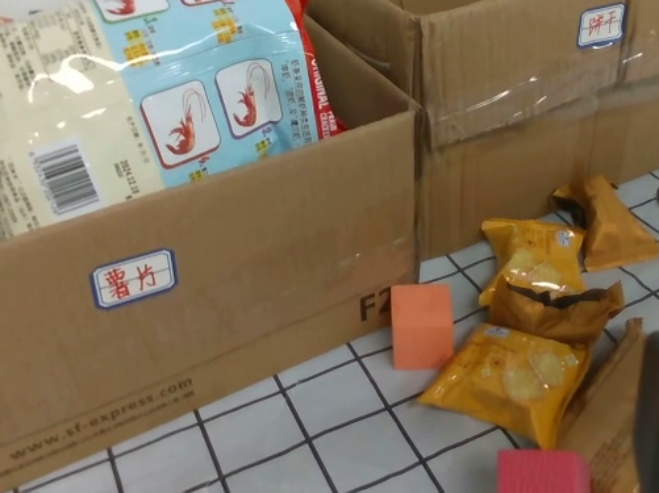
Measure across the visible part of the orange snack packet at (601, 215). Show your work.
Physical size: about 6.7 cm
Endpoints: (584, 180), (626, 264)
Size in pixels = sqrt((626 - 584)^2 + (264 - 180)^2) = 94 px
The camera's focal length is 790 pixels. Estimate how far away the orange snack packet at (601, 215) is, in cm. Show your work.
Depth = focal length * physical size / size in pixels = 790 * 6.7 / 94 = 56.3 cm
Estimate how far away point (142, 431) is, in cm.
44.6
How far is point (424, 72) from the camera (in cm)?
45.6
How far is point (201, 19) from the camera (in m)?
0.408
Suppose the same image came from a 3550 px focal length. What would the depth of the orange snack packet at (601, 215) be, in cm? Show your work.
Depth = focal length * physical size / size in pixels = 3550 * 6.7 / 94 = 253.0 cm
